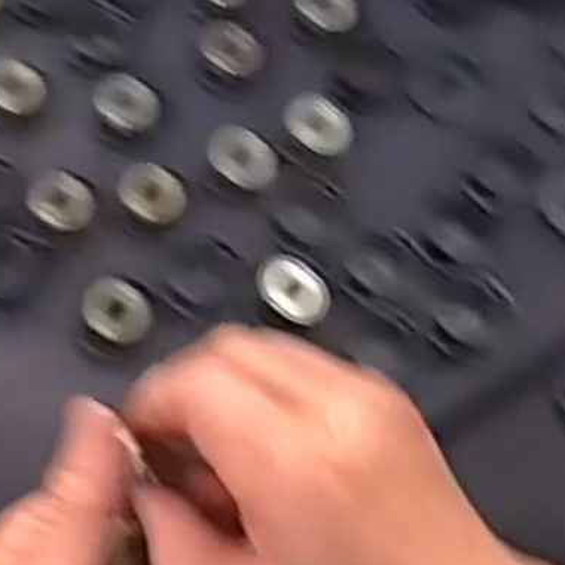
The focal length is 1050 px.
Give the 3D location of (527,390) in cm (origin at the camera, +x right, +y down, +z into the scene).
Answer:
(8.8, 3.8, 40.7)

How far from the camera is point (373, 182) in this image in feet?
1.409

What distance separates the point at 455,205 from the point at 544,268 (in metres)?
0.040

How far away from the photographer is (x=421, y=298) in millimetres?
414

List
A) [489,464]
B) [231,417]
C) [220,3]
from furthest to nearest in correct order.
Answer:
[220,3] → [489,464] → [231,417]

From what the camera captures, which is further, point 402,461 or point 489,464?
point 489,464

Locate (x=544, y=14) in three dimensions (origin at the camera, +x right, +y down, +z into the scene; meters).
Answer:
(0.115, -0.118, 0.466)

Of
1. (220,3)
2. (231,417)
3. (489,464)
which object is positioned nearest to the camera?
(231,417)

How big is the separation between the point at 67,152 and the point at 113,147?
0.020 m

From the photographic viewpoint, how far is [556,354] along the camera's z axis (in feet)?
1.336

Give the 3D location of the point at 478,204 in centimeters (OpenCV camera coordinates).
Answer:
(7.7, -3.2, 42.8)

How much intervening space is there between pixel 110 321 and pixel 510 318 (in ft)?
0.489

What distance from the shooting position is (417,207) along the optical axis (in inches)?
16.79

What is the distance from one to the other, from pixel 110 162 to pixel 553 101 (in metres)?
0.187

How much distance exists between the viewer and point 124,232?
0.418 meters

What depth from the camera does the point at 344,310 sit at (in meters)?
0.414

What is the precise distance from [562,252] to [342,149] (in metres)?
0.092

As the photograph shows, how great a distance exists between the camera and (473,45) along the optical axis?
0.459 metres

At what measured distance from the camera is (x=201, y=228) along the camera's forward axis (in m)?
0.420

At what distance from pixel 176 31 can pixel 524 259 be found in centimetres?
17.4

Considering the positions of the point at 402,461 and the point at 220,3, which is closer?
the point at 402,461

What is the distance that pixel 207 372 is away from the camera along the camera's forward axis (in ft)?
1.007
